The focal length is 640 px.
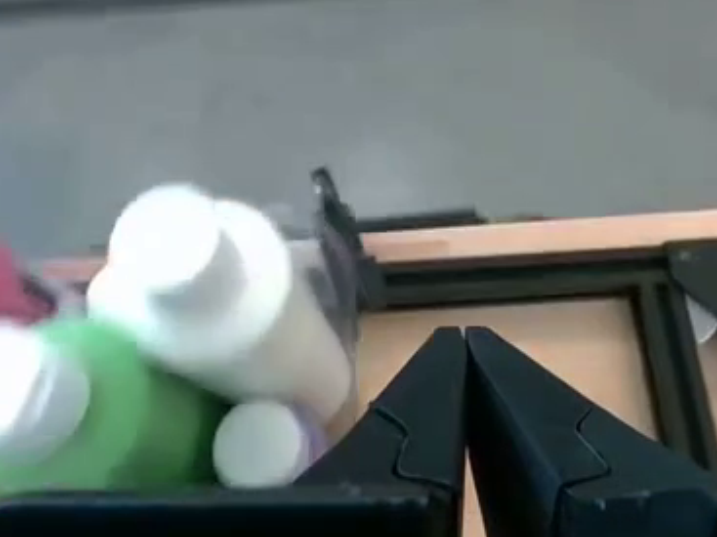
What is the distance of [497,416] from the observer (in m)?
0.082

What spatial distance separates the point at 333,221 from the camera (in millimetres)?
294

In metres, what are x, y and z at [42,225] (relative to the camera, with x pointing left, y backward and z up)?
(0.645, -1.357, 0.089)

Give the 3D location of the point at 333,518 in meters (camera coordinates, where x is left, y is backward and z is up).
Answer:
(0.001, -0.035, -0.013)

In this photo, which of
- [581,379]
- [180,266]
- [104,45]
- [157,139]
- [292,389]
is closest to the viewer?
[180,266]

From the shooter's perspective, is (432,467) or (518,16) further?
(518,16)

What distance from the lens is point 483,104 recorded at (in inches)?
52.79

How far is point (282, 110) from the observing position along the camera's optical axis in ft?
4.584

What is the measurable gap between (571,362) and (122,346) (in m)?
0.208

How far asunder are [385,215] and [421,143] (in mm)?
183

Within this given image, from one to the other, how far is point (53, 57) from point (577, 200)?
4.063 feet

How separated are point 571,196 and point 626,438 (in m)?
1.243

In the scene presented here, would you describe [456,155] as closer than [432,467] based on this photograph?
No

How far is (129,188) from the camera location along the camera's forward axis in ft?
4.487

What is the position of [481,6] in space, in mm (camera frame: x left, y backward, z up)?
(-290, -1444, 612)

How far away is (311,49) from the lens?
1.452 m

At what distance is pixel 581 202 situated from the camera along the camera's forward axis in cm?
122.6

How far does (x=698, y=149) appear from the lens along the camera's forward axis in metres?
1.233

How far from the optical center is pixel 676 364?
27.6 cm

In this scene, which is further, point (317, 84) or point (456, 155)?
point (317, 84)

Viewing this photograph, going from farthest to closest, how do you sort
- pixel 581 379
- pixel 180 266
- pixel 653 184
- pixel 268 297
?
1. pixel 653 184
2. pixel 581 379
3. pixel 268 297
4. pixel 180 266

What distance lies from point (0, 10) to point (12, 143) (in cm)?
41.0

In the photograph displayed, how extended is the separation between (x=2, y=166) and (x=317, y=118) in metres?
0.686
